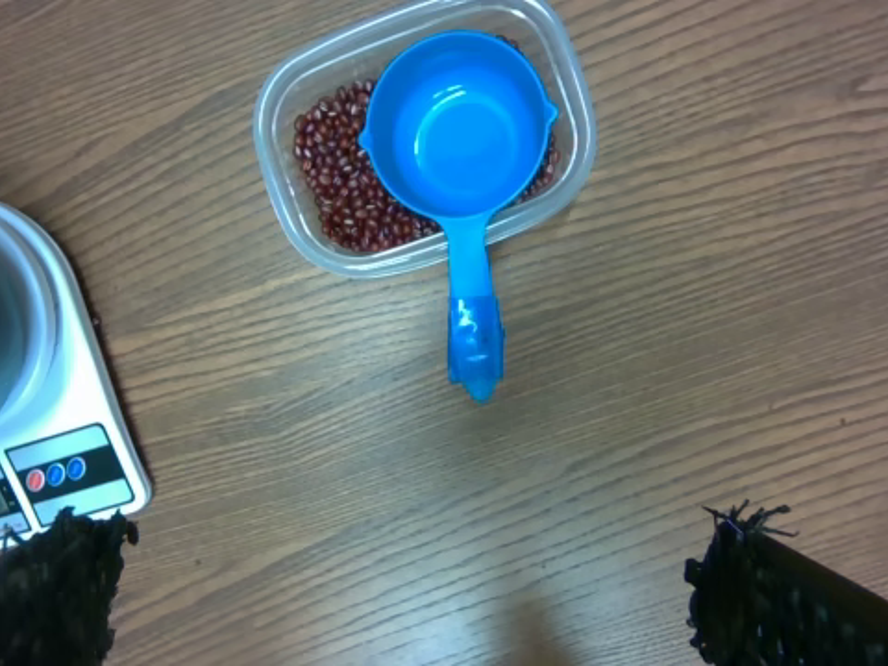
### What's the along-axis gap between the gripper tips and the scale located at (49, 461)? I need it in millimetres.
229

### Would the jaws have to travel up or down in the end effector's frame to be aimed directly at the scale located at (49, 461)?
down

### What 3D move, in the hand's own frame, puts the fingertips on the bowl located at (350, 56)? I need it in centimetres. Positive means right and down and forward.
-3.4, -7.1, 25.2

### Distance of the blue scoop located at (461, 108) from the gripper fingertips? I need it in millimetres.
276

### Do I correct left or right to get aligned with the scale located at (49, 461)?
left

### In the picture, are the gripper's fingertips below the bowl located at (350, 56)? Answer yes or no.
Yes.

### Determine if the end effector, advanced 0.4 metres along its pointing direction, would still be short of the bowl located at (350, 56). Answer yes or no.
No.

